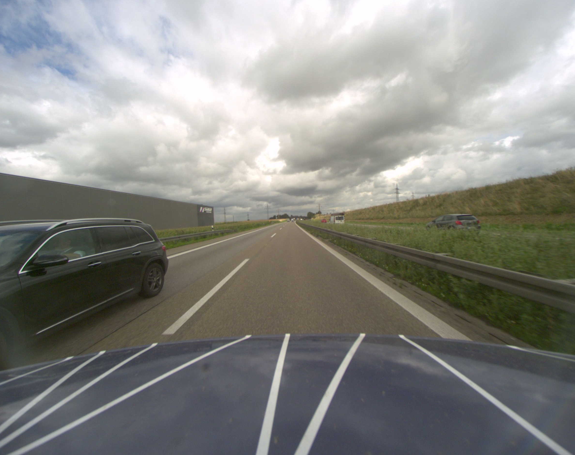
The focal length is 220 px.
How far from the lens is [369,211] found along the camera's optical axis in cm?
7129

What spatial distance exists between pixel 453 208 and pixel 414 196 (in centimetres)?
1984

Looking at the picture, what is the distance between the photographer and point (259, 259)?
977cm

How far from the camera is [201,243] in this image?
719 inches

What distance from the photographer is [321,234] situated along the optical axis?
19.9m

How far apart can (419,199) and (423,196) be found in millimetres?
1340

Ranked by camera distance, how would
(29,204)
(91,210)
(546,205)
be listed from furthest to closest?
(91,210)
(29,204)
(546,205)

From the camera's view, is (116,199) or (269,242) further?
(116,199)

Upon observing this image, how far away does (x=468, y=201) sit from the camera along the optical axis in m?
31.0

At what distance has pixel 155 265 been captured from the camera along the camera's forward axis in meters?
4.86

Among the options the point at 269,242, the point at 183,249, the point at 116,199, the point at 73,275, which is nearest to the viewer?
the point at 73,275

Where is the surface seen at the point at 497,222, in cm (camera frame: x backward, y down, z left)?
(-1161, -29, -1110)

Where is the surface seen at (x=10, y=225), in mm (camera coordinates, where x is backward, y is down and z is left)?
(-44834, -448, 55840)

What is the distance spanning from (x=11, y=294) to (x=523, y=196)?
3576 cm

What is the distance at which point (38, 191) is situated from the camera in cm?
5018

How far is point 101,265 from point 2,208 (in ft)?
219

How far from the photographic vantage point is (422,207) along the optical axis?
41399 mm

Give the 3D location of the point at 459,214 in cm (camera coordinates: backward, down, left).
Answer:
(-2976, -175, -2318)

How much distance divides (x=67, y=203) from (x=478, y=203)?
85.6 metres

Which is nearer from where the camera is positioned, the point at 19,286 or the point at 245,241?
the point at 19,286

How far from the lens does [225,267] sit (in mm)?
8233

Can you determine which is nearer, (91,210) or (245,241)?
(245,241)

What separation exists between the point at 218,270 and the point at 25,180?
68.2 m
